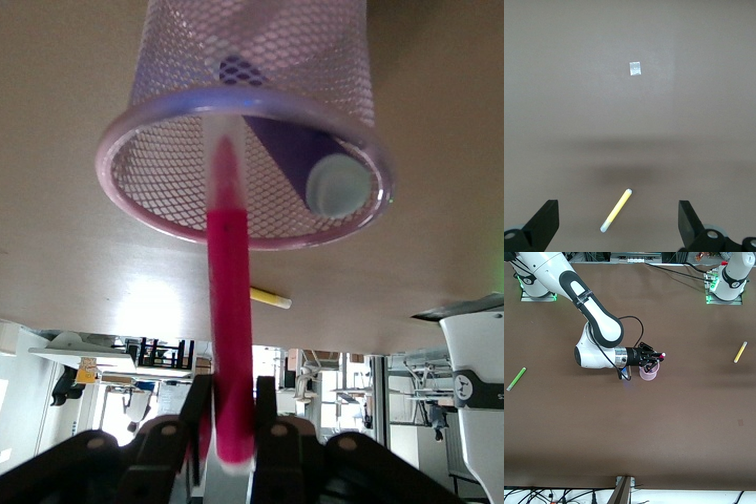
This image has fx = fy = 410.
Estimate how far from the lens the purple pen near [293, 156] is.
Around 10.8 cm

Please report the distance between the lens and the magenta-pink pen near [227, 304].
Around 14.0 cm

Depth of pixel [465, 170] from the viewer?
Around 27.5 cm

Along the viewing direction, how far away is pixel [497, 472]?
Around 55.1 cm

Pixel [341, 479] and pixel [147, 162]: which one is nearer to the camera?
Pixel [341, 479]

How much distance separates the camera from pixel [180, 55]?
Around 11.4 cm

